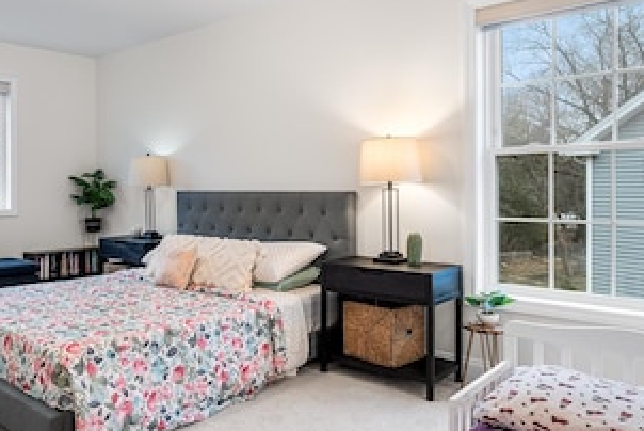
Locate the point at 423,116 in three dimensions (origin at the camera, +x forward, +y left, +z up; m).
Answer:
(4.00, -0.60, 0.63)

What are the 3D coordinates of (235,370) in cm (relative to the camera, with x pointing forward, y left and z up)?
(316, 49, -84)

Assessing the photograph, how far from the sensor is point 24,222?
5344mm

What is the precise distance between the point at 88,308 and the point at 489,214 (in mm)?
2473

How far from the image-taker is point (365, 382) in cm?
373

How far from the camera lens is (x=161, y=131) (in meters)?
5.44

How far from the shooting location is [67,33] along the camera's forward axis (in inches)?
195

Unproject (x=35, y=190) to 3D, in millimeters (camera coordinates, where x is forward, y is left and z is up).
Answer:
(5423, 2881, 246)

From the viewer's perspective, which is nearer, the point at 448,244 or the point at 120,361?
the point at 120,361

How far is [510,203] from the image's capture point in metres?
3.86

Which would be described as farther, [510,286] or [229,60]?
[229,60]

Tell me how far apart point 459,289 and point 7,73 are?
4.42m

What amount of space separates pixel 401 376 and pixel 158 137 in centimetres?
318

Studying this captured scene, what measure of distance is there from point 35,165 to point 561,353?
4860 millimetres

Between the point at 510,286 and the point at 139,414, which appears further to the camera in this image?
the point at 510,286

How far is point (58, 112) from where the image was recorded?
563 cm

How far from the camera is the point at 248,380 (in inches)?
128

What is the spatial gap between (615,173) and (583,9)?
91 centimetres

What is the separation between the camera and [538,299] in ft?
12.2

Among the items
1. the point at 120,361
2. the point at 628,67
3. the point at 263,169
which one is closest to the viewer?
the point at 120,361

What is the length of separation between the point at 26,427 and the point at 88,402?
0.32 meters

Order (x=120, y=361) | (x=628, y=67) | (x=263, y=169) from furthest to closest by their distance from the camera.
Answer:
(x=263, y=169) > (x=628, y=67) > (x=120, y=361)

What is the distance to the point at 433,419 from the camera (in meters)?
3.21
